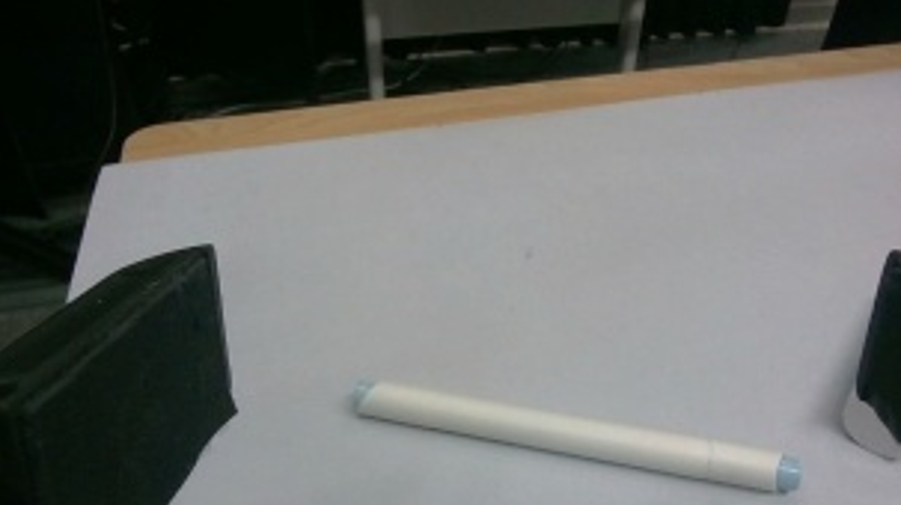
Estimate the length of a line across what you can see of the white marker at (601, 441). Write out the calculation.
Physical size: about 14.7 cm
Opposite edges: (354, 397), (799, 477)
Apparent size = sqrt((799 - 354)^2 + (477 - 397)^2) = 452 px
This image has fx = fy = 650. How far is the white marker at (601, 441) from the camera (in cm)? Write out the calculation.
Distance = focal length * physical size / apparent size = 650 * 14.7 / 452 = 21.1 cm
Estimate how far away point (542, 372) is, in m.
0.25
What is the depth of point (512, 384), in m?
0.24
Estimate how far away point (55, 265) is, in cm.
117.6
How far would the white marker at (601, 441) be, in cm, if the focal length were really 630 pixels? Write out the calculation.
Distance = focal length * physical size / apparent size = 630 * 14.7 / 452 = 20.5 cm
